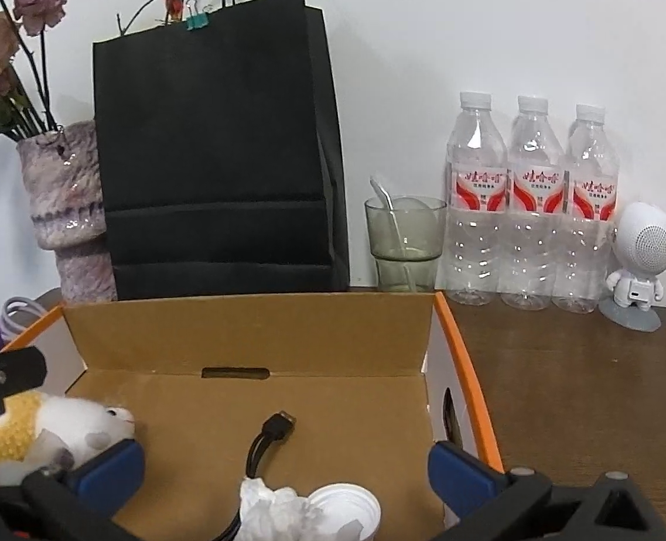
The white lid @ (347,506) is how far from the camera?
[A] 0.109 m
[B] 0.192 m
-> B
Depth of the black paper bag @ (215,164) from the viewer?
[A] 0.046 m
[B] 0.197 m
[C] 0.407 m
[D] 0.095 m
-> C
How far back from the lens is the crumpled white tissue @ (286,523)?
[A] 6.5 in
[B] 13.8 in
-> A
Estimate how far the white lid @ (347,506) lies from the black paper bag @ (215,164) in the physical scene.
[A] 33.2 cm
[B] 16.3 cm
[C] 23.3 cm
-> A
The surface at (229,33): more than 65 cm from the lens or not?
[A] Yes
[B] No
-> B
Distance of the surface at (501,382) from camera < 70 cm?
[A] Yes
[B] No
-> A
